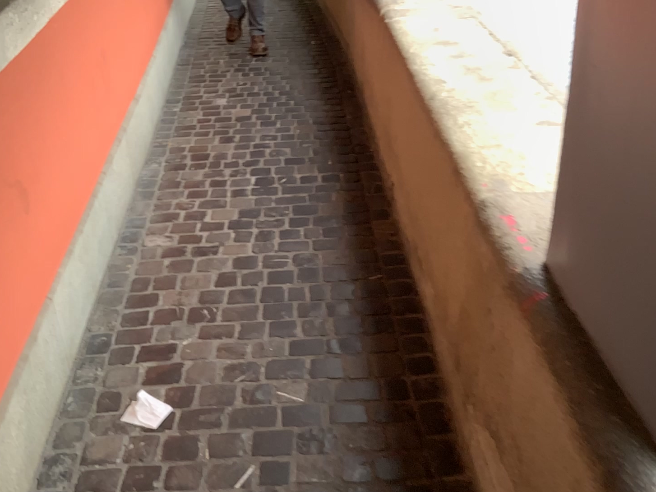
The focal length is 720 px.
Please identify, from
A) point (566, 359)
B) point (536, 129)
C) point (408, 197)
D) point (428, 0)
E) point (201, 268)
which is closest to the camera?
point (566, 359)

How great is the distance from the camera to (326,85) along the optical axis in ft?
13.9

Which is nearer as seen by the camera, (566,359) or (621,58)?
(621,58)

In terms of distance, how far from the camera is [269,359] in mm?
2130

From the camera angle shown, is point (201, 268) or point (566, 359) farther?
point (201, 268)

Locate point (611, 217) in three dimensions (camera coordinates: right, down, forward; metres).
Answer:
(0.40, -0.04, 1.03)

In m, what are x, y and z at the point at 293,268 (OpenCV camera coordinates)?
(-0.12, 0.08, 2.56)

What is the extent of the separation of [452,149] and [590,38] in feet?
2.54

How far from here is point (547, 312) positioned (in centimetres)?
122

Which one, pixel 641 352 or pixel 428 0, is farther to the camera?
pixel 428 0

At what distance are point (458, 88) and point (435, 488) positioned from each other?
3.75 ft

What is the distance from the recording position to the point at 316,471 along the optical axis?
1.77 metres

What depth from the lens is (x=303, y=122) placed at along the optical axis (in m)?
3.76

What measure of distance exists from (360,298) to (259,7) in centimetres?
306

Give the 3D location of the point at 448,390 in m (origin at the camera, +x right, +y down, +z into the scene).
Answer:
(0.32, 0.38, 1.94)

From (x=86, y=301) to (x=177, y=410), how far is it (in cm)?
58

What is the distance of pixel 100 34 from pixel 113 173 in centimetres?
54

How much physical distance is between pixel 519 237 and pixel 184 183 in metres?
2.05

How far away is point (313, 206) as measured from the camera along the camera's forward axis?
2.96 meters

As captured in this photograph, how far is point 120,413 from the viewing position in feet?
6.40

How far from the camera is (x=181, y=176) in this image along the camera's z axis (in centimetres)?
326

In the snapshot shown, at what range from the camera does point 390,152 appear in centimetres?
277

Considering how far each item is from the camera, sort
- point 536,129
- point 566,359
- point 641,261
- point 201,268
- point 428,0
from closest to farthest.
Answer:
point 641,261 → point 566,359 → point 536,129 → point 201,268 → point 428,0
